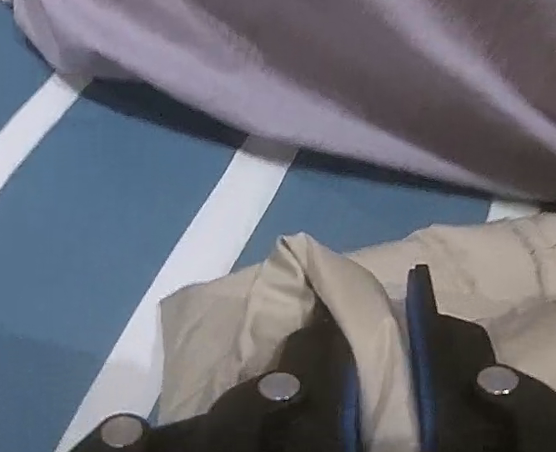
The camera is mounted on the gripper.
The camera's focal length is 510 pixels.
Report the depth value at the surface at column 22, row 429. (Unit: meters)
approx. 0.191 m

Depth estimate for the surface at column 31, row 85, please. (Unit: meters)
approx. 0.277 m

Which is the more distant of the surface at column 472, row 221 and the surface at column 480, row 381?
the surface at column 472, row 221

